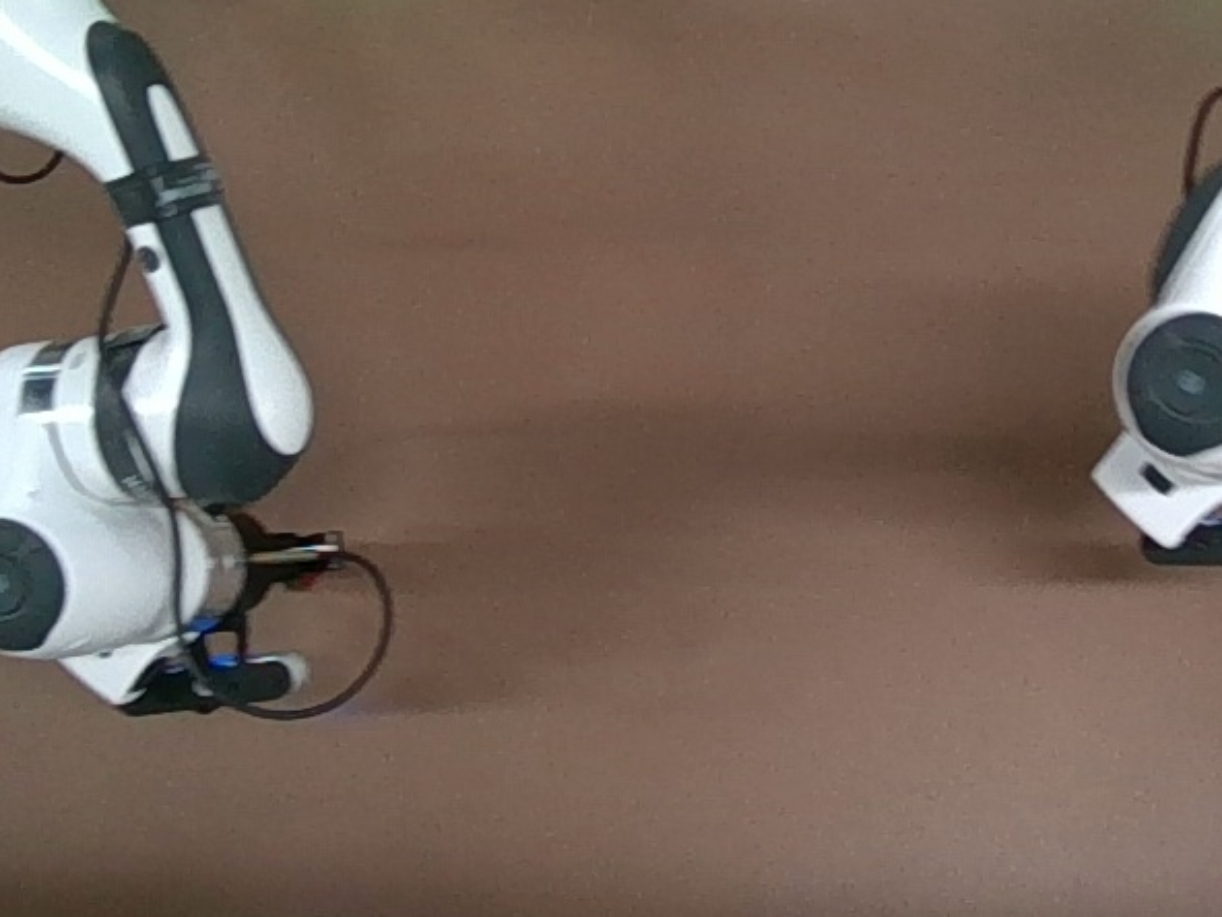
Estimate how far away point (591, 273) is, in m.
1.152
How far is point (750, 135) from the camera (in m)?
1.196
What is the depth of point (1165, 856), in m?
1.001
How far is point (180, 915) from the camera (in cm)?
98.5
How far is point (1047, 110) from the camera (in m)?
1.204
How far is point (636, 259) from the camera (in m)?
1.157
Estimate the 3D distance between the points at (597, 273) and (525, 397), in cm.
12.5
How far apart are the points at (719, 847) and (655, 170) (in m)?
0.573
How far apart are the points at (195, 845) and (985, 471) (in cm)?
67.1
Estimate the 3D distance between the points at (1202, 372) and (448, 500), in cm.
65.4
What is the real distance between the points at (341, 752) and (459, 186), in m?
0.487
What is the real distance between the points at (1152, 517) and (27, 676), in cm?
84.9
